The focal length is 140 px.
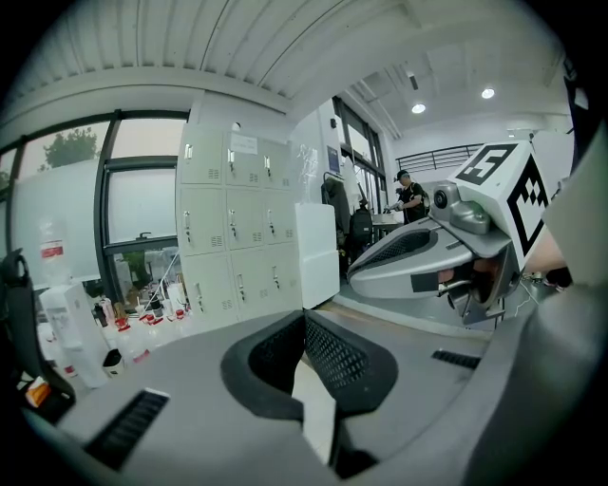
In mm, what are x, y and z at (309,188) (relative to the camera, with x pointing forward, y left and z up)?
(1453, -54, 564)

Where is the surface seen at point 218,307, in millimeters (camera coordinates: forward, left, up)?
(873, 605, -461)

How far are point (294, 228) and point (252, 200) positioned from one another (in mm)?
448

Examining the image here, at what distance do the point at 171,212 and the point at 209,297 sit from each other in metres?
1.06

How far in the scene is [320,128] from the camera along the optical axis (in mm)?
2102

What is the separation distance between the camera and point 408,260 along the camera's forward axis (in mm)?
106

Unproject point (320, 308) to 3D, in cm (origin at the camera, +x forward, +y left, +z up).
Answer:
(149.3, -18.3, -74.3)

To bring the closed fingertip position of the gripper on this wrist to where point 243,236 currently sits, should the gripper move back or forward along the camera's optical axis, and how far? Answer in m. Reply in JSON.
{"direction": "forward", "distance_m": 0.882}

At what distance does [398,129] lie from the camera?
4.42 m

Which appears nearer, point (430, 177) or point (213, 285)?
point (213, 285)

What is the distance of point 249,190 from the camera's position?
1002 mm

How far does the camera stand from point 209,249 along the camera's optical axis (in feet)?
2.77

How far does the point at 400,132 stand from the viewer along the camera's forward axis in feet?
15.04

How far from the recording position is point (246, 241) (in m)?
1.01

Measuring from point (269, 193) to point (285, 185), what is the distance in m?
0.18

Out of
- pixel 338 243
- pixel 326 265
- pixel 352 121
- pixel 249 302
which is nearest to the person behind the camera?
pixel 249 302

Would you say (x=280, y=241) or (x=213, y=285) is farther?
(x=280, y=241)

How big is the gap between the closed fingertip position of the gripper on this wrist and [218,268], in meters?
0.98

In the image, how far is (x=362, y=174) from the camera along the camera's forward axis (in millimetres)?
3715

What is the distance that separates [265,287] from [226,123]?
1772mm

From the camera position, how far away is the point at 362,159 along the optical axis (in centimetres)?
348.8

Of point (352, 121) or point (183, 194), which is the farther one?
point (352, 121)

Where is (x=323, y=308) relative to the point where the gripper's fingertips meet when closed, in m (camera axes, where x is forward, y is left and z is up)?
(1.372, -0.205, -0.685)

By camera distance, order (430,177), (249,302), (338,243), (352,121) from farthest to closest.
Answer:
1. (430,177)
2. (352,121)
3. (338,243)
4. (249,302)

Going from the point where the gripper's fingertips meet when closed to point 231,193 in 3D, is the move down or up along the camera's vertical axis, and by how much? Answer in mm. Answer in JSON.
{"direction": "up", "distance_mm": 397}

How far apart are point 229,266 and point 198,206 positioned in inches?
17.78

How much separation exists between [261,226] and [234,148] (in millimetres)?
633
